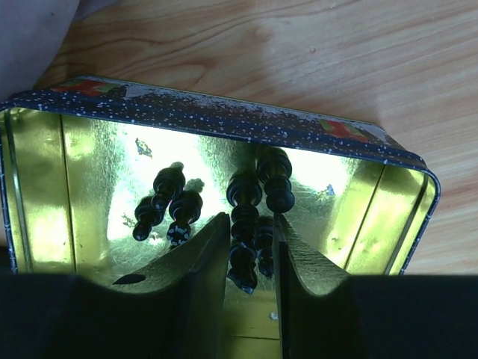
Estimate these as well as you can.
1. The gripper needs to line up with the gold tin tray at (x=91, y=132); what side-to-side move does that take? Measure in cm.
The side-to-side move that centers the gripper on the gold tin tray at (x=91, y=132) is 8.0 centimeters left.
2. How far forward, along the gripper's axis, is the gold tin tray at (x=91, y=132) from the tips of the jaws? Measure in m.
Only counting the approach direction, the gold tin tray at (x=91, y=132) is forward of the fingertip plane by 0.039 meters.
